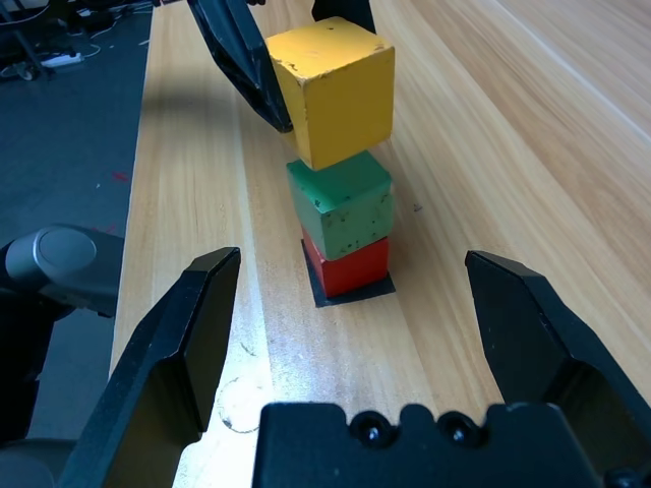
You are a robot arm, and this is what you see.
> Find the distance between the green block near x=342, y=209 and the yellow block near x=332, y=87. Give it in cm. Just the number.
5.9
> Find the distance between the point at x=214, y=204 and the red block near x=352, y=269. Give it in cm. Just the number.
12.9
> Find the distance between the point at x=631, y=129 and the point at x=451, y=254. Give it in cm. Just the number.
19.2
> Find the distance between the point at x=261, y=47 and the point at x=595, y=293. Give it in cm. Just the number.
21.7
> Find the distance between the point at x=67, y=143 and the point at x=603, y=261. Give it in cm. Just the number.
192.8
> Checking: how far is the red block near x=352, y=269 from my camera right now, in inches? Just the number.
9.0
